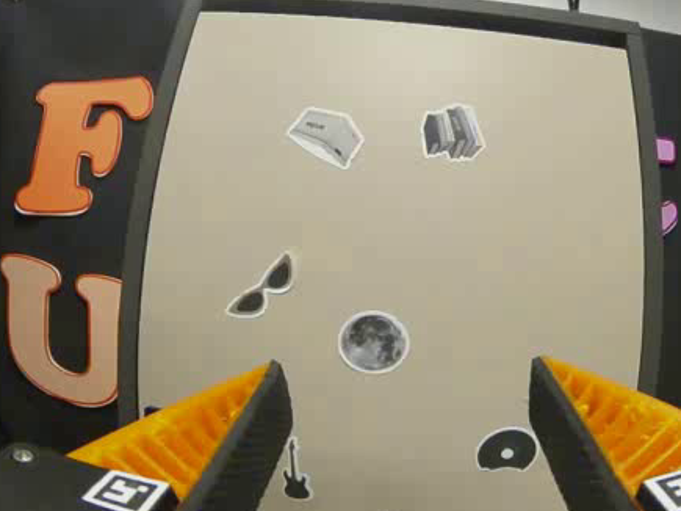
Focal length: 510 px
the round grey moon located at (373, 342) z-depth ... 28.0 centimeters.
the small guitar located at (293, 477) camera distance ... 27.7 centimeters.
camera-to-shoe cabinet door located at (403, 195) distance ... 28.4 centimeters.
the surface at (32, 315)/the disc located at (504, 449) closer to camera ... The disc located at (504, 449).
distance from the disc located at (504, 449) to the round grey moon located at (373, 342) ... 10.8 centimeters.
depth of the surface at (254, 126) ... 28.8 centimeters.
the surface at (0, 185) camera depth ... 76.0 centimeters.
